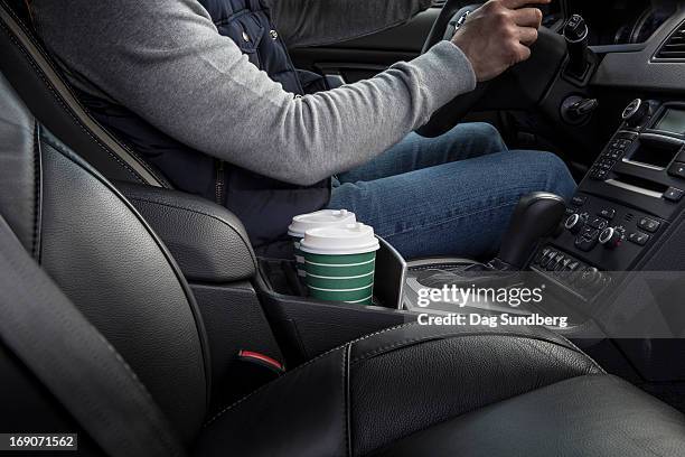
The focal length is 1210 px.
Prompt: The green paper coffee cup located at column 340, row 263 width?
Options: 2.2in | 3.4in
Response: 3.4in

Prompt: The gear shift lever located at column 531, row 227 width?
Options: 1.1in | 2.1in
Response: 2.1in

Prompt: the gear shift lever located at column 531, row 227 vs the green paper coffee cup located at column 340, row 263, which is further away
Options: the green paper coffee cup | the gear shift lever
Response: the gear shift lever

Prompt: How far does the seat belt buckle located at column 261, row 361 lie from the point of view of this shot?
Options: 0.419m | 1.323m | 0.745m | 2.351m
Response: 1.323m

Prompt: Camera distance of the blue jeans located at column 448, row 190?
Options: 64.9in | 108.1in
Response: 64.9in

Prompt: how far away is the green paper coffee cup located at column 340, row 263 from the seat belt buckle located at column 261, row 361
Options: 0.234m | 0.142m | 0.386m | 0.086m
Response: 0.142m

